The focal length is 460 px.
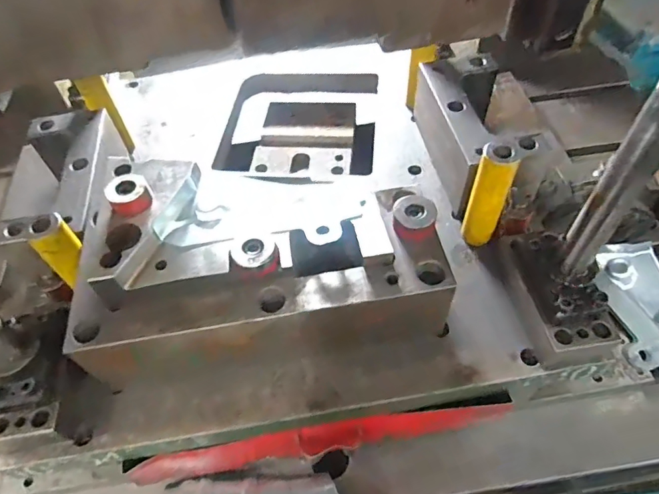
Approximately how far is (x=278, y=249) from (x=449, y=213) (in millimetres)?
289

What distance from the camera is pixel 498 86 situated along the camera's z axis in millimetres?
960

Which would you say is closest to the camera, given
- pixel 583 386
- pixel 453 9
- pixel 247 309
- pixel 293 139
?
pixel 453 9

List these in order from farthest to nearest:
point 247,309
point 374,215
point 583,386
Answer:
1. point 583,386
2. point 374,215
3. point 247,309

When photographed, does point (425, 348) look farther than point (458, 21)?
Yes

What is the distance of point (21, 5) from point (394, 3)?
7.74 inches

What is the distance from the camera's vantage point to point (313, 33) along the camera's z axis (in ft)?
0.69

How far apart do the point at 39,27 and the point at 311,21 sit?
149 millimetres

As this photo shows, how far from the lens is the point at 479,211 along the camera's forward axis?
0.56 m

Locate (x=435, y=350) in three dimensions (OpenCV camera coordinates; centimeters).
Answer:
(12.0, 11.7, 52.2)

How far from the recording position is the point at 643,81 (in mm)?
1976

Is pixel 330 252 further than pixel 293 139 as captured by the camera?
No

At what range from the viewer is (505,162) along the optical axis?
0.50 meters

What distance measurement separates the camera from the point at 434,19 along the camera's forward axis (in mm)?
280

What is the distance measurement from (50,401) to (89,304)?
11.8 cm

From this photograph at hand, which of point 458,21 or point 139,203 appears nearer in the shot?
point 458,21

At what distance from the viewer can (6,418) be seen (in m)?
0.46

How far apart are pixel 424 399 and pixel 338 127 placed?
0.51 meters

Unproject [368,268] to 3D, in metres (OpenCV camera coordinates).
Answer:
(0.039, 0.022, 0.465)

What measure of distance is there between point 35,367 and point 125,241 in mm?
175

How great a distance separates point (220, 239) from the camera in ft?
1.53

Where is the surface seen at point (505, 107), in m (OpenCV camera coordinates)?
(0.351, -0.278, 0.942)

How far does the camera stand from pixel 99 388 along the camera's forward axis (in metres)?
0.50
